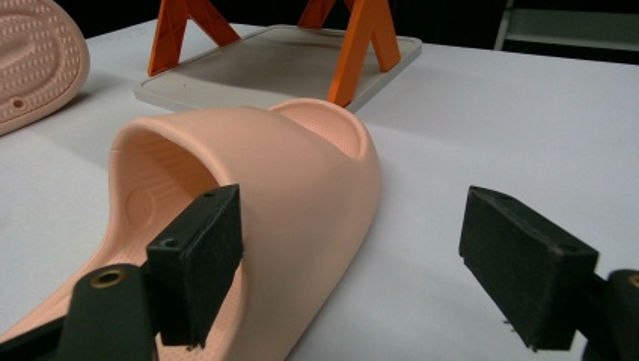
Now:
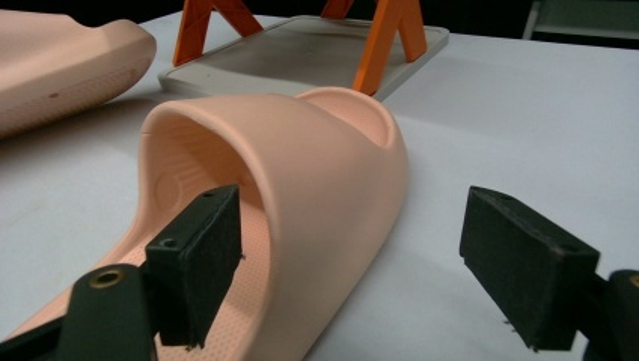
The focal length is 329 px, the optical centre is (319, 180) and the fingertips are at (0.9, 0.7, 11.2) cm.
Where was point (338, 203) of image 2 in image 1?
[312, 214]
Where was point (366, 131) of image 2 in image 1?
[339, 143]
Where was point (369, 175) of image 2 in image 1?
[342, 186]
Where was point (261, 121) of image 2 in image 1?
[232, 136]
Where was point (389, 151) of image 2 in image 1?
[362, 161]
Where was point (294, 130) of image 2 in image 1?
[265, 144]
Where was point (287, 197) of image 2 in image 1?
[259, 210]
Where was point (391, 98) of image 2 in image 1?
[364, 109]
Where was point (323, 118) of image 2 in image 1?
[295, 131]
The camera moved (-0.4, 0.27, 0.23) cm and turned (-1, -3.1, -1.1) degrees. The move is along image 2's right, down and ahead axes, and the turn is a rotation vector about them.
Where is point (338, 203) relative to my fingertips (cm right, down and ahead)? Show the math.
Match in image 1: (312, 214)
Lens distortion: small
With the camera's turn undone = (312, 214) rotated by (1, 3.1, 1.1) degrees = (329, 208)
Parallax in x = 329 − 338 = -9 px, too small to triangulate
Depth ≈ 12.8 cm
Right of the camera = (x − centre x) × depth ÷ focal length = (338 − 319) × 12.8 ÷ 329 = 0.7 cm
Down from the camera = (y − centre y) × depth ÷ focal length = (203 − 180) × 12.8 ÷ 329 = 0.9 cm
Offset = (right, down, depth) − fingertips = (0.7, 0.9, 12.8) − (0.9, 0.7, 11.2) = (-0.2, 0.2, 1.6) cm
If I closed now, would that point be between the fingertips? maybe
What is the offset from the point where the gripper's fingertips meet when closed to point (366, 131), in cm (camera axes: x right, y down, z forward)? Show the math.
Match in image 1: (339, 143)
Lens distortion: small
With the camera's turn undone = (339, 143) rotated by (1, 3.1, 1.1) degrees = (358, 138)
Parallax in x = 358 − 366 = -8 px, too small to triangulate
Depth ≈ 19.7 cm
Right of the camera = (x − centre x) × depth ÷ focal length = (366 − 319) × 19.7 ÷ 329 = 2.8 cm
Down from the camera = (y − centre y) × depth ÷ focal length = (131 − 180) × 19.7 ÷ 329 = -2.9 cm
Offset = (right, down, depth) − fingertips = (2.8, -2.9, 19.7) − (0.9, 0.7, 11.2) = (1.9, -3.6, 8.5) cm
If I closed now, would that point be between the fingertips? no
